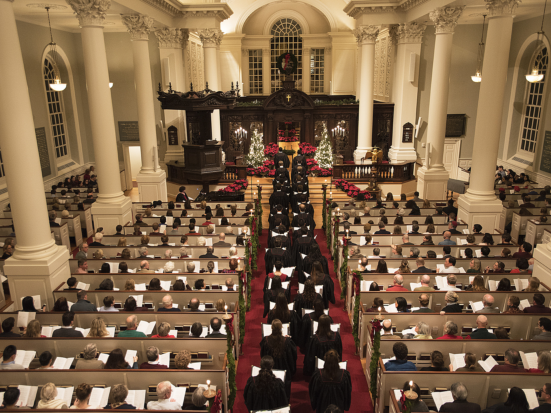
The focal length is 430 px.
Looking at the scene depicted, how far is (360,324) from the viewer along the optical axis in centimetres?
854

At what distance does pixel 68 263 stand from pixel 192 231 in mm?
3496

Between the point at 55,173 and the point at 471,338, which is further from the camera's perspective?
the point at 55,173

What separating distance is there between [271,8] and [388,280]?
25177mm

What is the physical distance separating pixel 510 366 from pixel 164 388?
4905 mm

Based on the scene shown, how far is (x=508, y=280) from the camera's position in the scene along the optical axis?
8563 mm

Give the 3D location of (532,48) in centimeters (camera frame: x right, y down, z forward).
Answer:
(1239, -761, 2100)

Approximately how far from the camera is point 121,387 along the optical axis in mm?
5611

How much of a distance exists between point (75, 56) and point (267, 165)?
12155 millimetres

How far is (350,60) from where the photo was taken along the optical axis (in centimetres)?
2928

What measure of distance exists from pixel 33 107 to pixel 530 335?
2047 cm

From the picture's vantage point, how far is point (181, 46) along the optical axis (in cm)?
2102

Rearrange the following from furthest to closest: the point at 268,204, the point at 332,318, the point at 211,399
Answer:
1. the point at 268,204
2. the point at 332,318
3. the point at 211,399

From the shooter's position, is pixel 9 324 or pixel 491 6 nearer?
pixel 9 324

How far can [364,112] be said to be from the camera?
22075 millimetres

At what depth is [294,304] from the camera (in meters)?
8.62

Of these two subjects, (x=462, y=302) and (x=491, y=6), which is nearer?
(x=462, y=302)

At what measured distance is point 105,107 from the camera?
1253 centimetres

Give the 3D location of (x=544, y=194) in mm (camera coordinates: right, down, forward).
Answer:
(9707, -417, 15732)

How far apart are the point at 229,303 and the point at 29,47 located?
16705 millimetres

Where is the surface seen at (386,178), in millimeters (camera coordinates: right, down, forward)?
(5285, -1338, 20545)

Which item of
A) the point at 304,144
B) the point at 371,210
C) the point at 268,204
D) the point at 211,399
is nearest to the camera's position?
the point at 211,399

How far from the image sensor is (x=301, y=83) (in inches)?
1196
